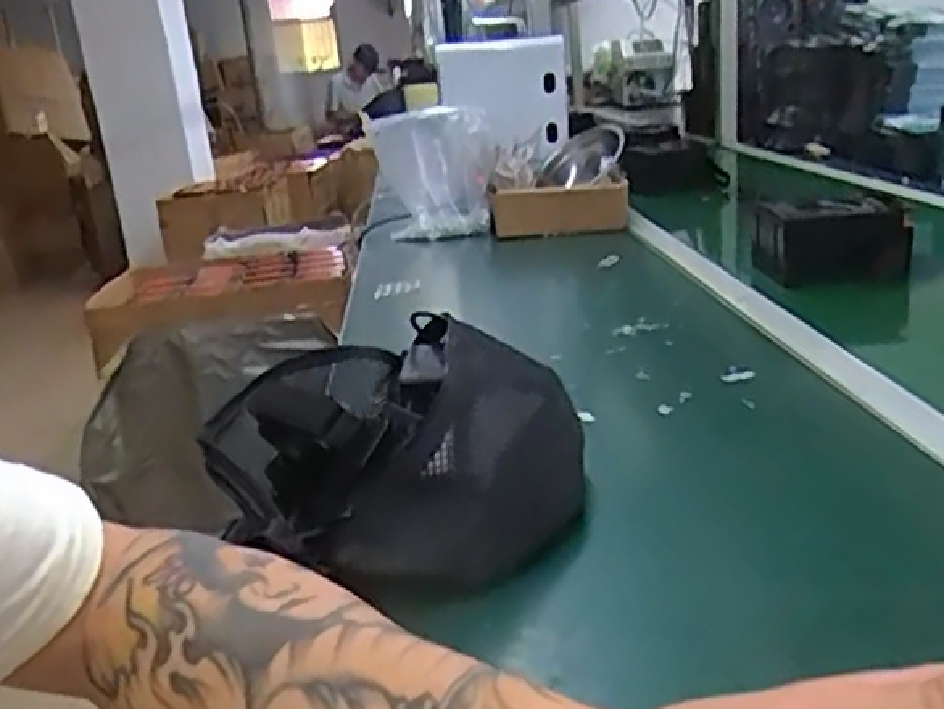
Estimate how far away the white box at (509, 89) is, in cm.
147.2
